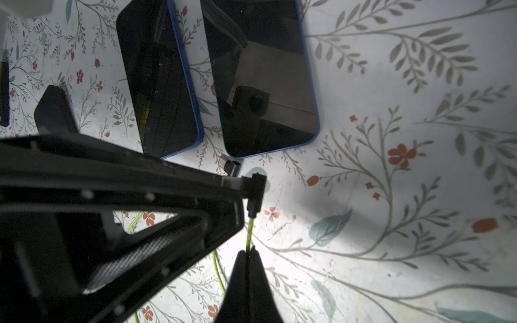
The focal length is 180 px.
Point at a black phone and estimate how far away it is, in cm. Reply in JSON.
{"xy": [266, 102], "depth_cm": 12.9}
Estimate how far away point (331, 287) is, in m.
0.121
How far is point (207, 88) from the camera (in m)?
0.157
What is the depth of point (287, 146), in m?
0.123
